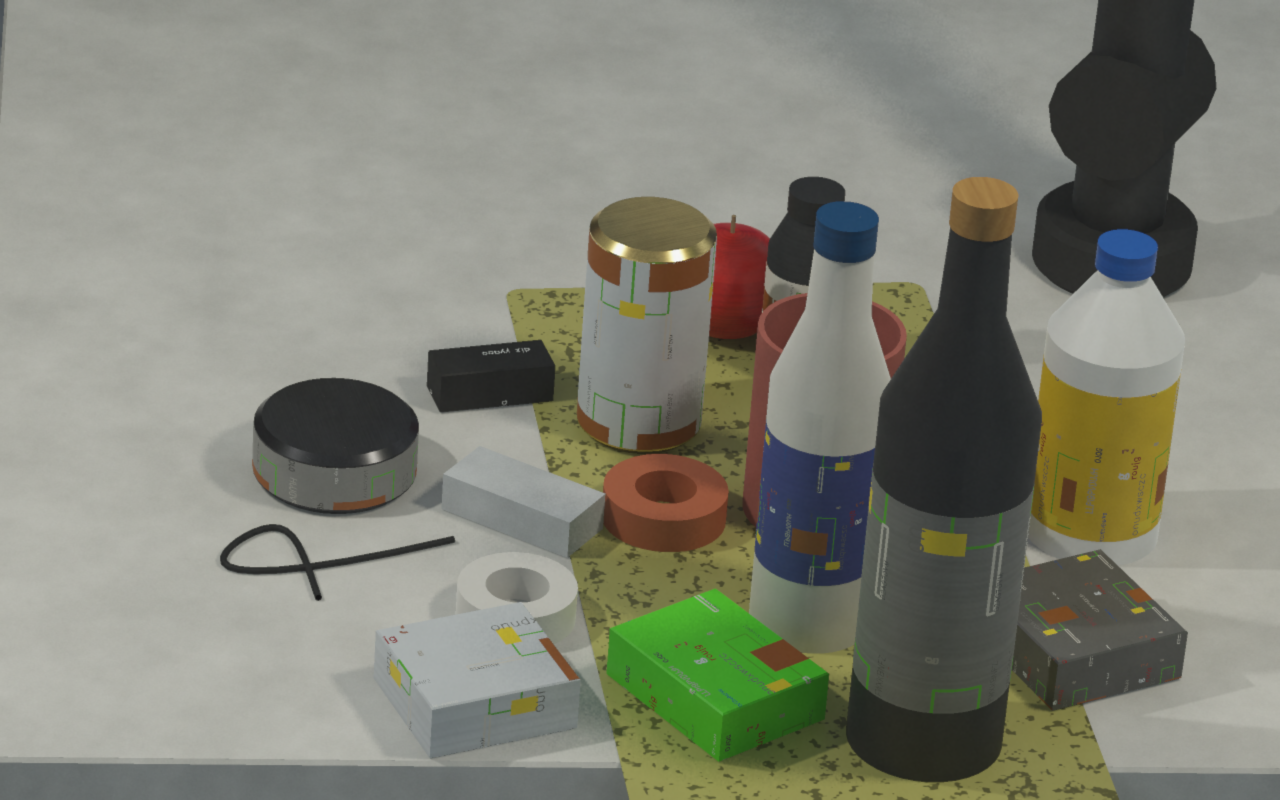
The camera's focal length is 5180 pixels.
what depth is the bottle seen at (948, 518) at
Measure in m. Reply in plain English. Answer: The distance between the lens and the bottle seen at (948, 518) is 2.40 m.
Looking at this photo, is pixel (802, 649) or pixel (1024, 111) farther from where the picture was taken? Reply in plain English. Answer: Checking pixel (802, 649) against pixel (1024, 111), the farther from the camera turns out to be pixel (1024, 111).
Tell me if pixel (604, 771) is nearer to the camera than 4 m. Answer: yes
